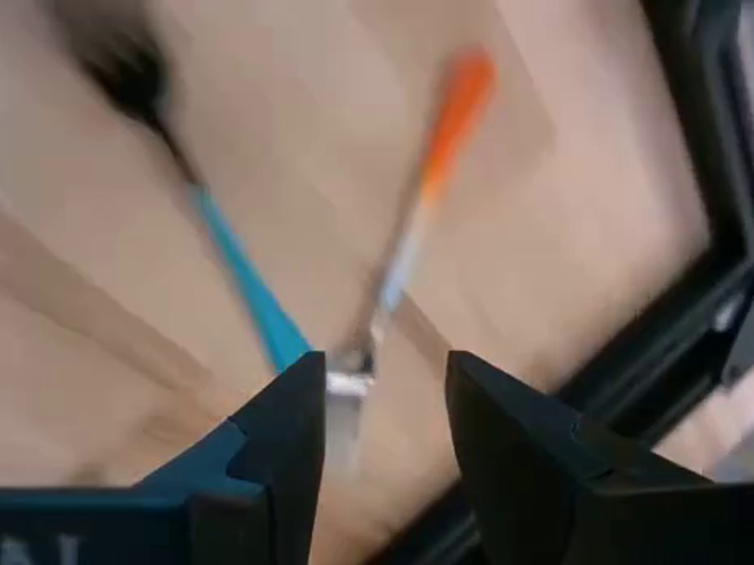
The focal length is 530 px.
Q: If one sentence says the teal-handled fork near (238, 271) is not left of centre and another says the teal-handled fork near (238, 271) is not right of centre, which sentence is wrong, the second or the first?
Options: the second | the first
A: the first
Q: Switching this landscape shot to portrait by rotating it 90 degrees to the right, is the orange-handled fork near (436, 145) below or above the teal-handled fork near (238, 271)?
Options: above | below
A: below
